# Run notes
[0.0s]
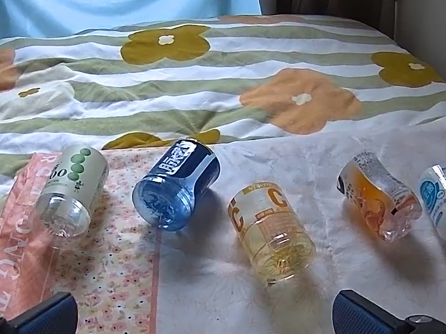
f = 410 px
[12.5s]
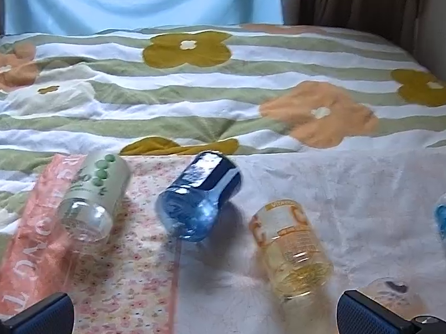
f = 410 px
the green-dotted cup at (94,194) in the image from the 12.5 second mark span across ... 6 cm
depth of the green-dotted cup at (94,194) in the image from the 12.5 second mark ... 41 cm
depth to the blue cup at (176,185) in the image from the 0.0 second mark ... 40 cm
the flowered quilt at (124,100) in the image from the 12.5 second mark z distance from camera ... 100 cm
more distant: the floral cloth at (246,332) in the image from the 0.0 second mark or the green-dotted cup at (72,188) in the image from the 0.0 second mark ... the green-dotted cup
